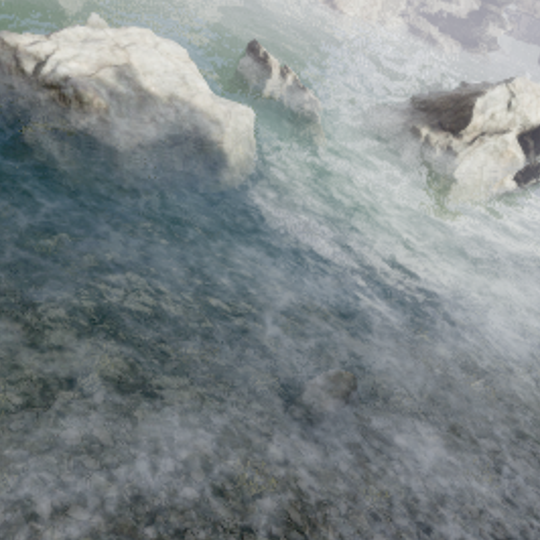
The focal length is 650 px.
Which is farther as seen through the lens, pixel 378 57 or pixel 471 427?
pixel 378 57

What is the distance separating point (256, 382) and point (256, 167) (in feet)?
22.3

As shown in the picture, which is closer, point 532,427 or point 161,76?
point 532,427

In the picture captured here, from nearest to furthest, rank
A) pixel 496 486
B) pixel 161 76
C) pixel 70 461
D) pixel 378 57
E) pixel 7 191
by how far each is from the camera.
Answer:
pixel 70 461, pixel 496 486, pixel 7 191, pixel 161 76, pixel 378 57

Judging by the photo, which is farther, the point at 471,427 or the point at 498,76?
the point at 498,76

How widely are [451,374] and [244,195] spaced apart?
17.6ft

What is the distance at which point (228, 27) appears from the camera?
23066 mm

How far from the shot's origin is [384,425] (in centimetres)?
987

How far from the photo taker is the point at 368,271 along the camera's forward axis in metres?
14.2

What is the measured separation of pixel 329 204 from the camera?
1601 cm

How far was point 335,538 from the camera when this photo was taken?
7.74 m

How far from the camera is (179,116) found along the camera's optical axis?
1331 cm

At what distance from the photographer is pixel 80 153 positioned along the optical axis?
456 inches

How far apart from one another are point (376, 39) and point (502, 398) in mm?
23723

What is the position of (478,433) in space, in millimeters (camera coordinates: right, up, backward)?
(2780, -2208, -10620)

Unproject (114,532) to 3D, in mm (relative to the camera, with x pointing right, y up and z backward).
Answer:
(-1558, -2520, -6562)

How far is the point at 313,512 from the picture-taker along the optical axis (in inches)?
312

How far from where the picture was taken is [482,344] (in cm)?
1339

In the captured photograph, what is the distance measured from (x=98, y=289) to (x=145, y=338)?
1124 millimetres

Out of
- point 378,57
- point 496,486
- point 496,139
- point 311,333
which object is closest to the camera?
point 496,486

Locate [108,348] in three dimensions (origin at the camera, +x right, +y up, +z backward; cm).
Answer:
(-220, -103, -871)

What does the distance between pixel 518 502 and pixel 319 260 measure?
17.8 ft

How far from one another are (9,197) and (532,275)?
12747 millimetres
